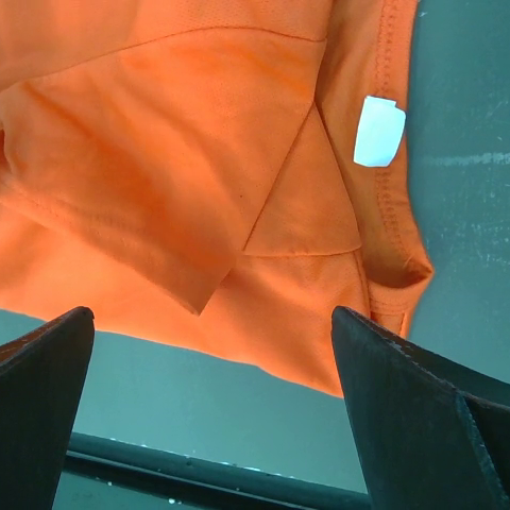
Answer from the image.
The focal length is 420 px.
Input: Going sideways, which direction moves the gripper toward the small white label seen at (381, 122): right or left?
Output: Right.
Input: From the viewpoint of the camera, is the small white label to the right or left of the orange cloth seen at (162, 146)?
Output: Right.
